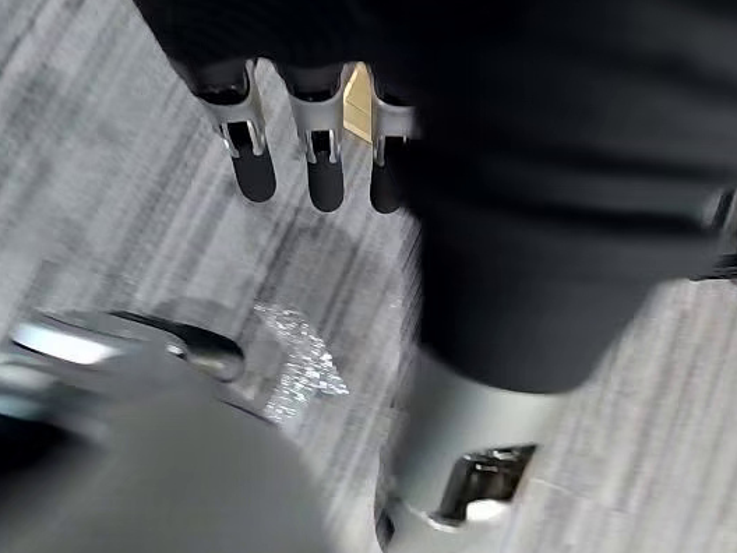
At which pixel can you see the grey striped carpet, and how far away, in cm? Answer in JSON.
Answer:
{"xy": [87, 143], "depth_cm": 60.7}

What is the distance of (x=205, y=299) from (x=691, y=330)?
0.86m

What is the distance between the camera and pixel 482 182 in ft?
0.21

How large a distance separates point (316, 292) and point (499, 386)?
0.58 metres

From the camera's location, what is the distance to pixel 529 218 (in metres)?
0.06

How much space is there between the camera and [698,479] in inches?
30.25

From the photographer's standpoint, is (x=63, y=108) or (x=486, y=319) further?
(x=63, y=108)

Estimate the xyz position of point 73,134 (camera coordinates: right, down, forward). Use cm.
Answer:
(-40.3, -19.2, 60.6)

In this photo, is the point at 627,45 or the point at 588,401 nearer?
the point at 627,45

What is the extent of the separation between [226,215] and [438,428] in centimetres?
59.5

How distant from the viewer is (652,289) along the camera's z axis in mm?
70

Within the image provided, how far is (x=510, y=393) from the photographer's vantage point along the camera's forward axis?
0.267ft

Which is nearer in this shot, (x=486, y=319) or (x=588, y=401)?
(x=486, y=319)

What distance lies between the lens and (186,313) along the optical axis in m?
0.61

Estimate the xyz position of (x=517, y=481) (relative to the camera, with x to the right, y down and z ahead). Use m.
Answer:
(0.037, 0.051, 0.101)

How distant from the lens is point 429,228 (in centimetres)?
7.5

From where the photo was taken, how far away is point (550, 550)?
696mm

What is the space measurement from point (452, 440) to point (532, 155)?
6.3 cm
